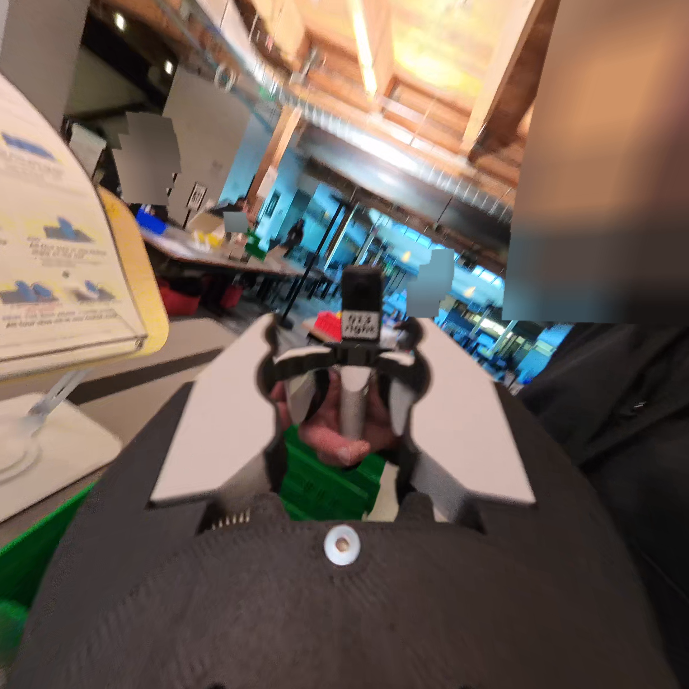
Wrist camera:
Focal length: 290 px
**Question:** Which of the point at (x=685, y=591) or the point at (x=452, y=135) is the shorter distance from the camera?
**Answer:** Looking at the point at (x=685, y=591) and the point at (x=452, y=135), what sits nearer the lens is the point at (x=685, y=591).

**Question:** Estimate, in the real 3D scene, the distance from the point at (x=386, y=34) to the point at (x=97, y=18). Report lengths in feet.
**Answer:** The point at (x=386, y=34) and the point at (x=97, y=18) sit about 17.3 feet from each other.

**Question:** What's the depth to the point at (x=455, y=349) (feet)?
**Answer:** The distance from the camera to the point at (x=455, y=349) comes out to 0.3 feet.

**Question:** Find the distance between the point at (x=442, y=448) and the camera. Report lengths in feet.
**Answer:** Looking through the camera, the point at (x=442, y=448) is about 0.2 feet away.

